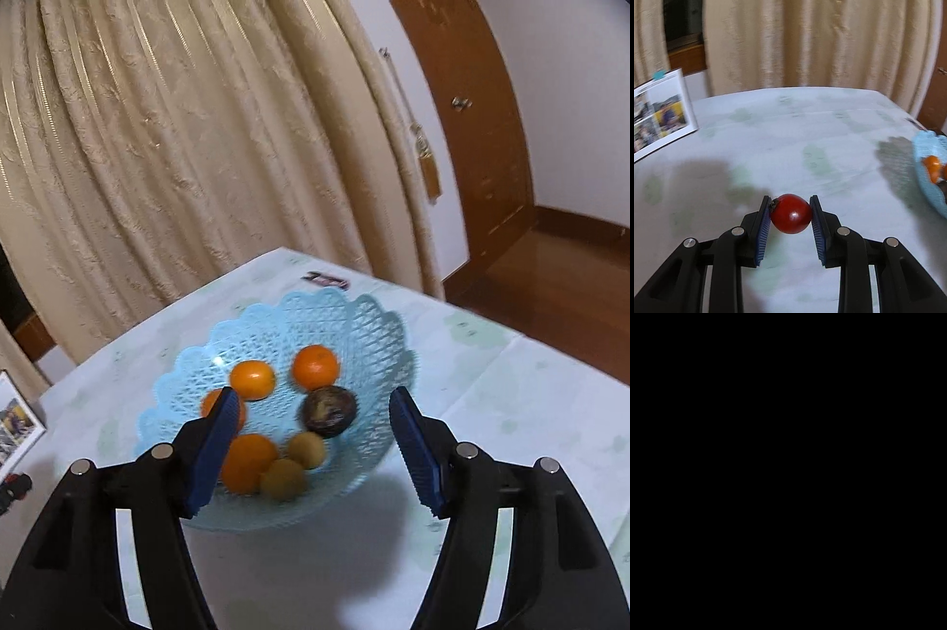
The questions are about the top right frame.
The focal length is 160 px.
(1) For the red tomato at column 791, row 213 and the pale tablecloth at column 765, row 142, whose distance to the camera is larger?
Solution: the pale tablecloth
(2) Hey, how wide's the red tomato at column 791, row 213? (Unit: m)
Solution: 0.03 m
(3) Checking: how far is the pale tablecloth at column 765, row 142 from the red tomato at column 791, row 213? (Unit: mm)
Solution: 193 mm
